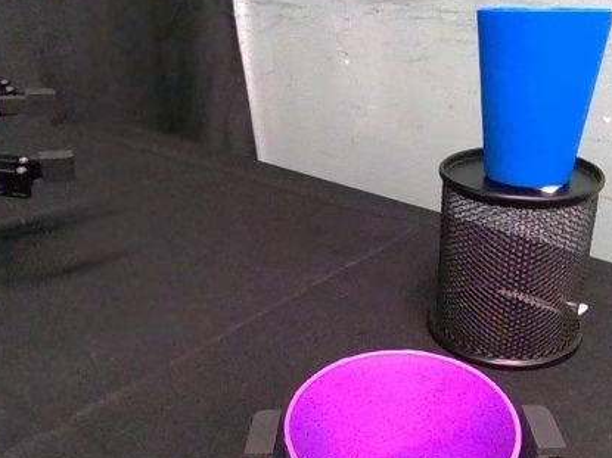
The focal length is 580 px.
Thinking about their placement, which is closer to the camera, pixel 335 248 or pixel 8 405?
pixel 8 405

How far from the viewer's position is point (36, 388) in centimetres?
31.0

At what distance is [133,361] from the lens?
1.075 ft

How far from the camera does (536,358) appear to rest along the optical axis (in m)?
0.300

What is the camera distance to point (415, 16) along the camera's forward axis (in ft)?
2.581

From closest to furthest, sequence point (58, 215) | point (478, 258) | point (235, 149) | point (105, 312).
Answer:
point (478, 258) < point (105, 312) < point (58, 215) < point (235, 149)

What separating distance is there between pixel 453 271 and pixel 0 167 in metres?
0.264

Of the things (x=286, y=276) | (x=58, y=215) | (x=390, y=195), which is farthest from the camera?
(x=390, y=195)

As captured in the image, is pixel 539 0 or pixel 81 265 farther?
pixel 539 0

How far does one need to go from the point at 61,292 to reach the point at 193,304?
0.095m

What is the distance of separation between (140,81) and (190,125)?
4.57 inches

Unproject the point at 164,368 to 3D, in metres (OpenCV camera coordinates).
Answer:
(-0.076, 0.076, 0.319)

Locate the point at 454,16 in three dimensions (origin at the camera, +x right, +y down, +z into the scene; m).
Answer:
(0.193, -0.275, 0.741)

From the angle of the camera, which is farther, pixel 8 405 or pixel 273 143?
pixel 273 143

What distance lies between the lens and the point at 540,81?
0.254 metres

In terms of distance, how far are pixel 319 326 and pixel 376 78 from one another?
603 millimetres

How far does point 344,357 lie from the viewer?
1.052 ft

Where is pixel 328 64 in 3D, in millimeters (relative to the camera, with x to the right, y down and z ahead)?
(37, -266, 940)

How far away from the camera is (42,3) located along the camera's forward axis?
0.823 metres

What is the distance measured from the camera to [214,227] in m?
0.503

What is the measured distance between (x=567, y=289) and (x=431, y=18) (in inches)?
22.62

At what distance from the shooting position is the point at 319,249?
0.452 metres

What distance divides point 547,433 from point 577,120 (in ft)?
0.564
